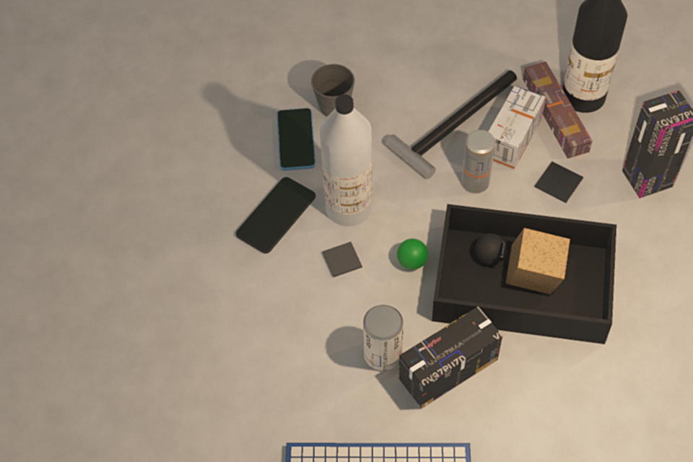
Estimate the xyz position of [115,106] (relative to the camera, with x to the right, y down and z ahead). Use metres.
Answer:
(-0.461, -0.248, 2.270)

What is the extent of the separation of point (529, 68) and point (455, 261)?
17.79 inches

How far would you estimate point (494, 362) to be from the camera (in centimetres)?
194.6

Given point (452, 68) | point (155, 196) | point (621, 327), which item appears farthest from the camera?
point (452, 68)

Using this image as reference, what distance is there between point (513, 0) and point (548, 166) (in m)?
0.435

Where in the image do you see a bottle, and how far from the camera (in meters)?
(346, 164), 1.938 meters

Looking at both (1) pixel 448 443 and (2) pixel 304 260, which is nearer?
(1) pixel 448 443

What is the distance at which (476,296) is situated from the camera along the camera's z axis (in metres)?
2.015

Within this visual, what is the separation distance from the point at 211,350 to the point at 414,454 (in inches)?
15.70

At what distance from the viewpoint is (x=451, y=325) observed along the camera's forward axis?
1.885m

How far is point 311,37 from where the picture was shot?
7.727ft

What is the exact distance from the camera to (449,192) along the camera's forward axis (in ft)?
7.017

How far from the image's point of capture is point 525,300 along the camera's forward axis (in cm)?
200.7

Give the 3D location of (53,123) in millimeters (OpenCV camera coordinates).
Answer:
(-579, -212, 2250)

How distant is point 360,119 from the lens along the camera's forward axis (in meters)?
1.901

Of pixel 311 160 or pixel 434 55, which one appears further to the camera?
pixel 434 55

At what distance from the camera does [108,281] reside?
2.054 m

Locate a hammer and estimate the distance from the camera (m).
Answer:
(446, 127), 2.190 m

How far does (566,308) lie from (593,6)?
54.0 cm
